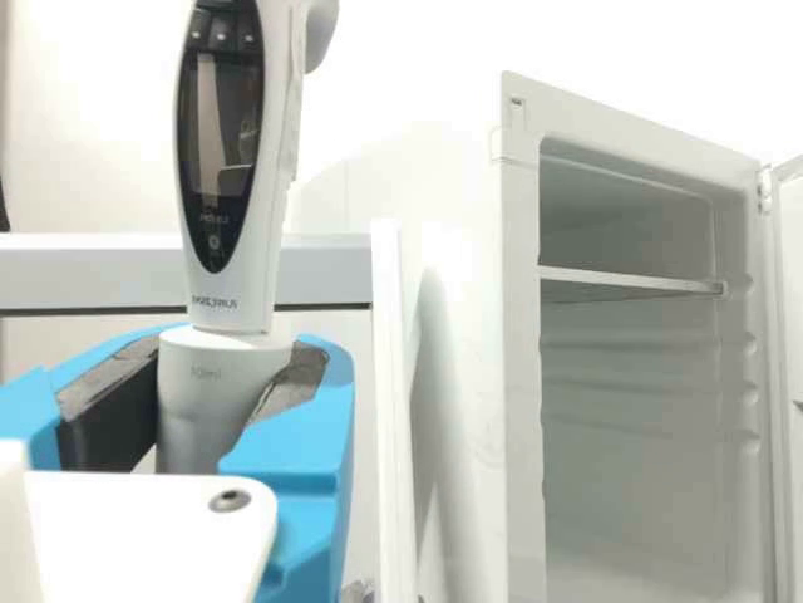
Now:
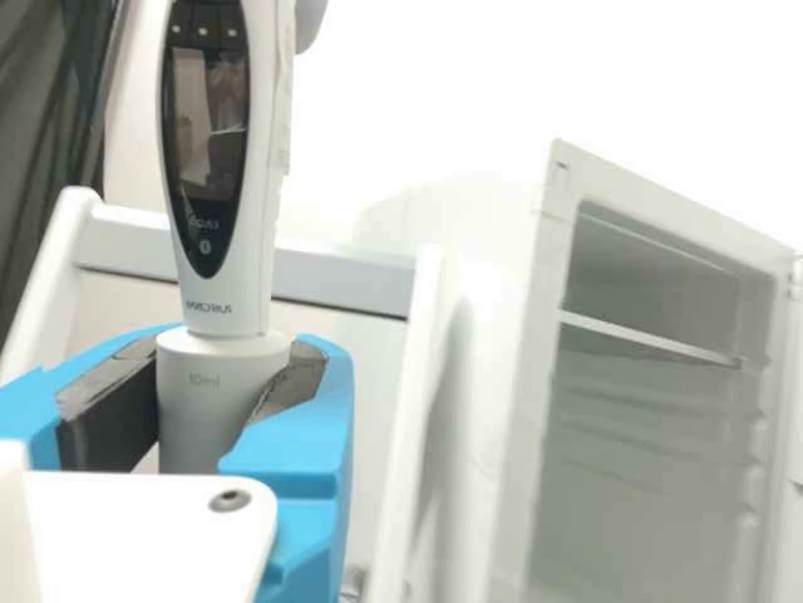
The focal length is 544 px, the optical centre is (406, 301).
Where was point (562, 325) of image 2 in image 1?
[541, 282]
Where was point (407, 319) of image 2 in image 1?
[370, 305]
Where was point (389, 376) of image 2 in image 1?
[360, 368]
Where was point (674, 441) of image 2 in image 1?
[664, 379]
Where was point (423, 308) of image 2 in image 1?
[385, 288]
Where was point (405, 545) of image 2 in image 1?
[413, 560]
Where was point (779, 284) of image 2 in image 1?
[749, 199]
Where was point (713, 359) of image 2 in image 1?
[695, 289]
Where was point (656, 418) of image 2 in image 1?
[642, 359]
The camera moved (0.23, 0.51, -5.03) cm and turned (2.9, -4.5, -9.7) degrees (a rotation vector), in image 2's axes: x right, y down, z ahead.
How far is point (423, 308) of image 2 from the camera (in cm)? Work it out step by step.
Match in image 1: (385, 288)
Lens distortion: small
Without the rotation = (385, 288) rotated by (-2.9, 4.5, 9.7) degrees = (428, 316)
Shift in y = 316 - 308 = 8 px, too small to triangulate
Estimated depth ≈ 40.6 cm
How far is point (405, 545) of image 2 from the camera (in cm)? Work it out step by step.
Match in image 1: (413, 560)
Lens distortion: small
Without the rotation = (413, 560) rotated by (-2.9, 4.5, 9.7) degrees = (409, 596)
Shift in y = 596 - 545 = 51 px
Pixels from centre = 596 - 301 = 295 px
Depth = (focal length · move down - pixels from centre · move ahead) / shift = (544 · 0.51 - 295 · (-5.03)) / 51 = (277.44 - (-1483.85)) / 51 = 1761.29 / 51 = 34.5 cm
